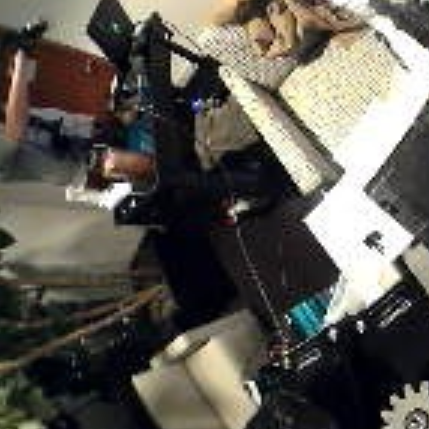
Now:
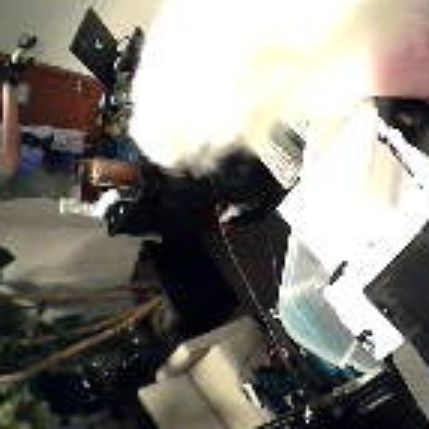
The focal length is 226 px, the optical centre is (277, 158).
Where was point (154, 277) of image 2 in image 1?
[155, 265]
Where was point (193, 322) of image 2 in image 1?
[193, 313]
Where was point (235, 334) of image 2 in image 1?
[235, 328]
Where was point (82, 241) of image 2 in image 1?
[84, 224]
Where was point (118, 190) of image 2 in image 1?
[130, 183]
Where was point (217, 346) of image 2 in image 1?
[216, 338]
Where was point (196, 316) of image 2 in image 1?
[195, 311]
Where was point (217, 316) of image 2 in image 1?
[217, 312]
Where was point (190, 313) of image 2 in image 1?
[189, 307]
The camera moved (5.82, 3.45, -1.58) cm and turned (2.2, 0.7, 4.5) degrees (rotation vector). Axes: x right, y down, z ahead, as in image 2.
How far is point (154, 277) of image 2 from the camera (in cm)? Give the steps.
In image 1: (155, 265)
Lens distortion: too large to triangulate
Depth ≈ 120.5 cm
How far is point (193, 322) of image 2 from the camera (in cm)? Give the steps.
In image 1: (193, 313)
Lens distortion: too large to triangulate
Depth ≈ 111.7 cm
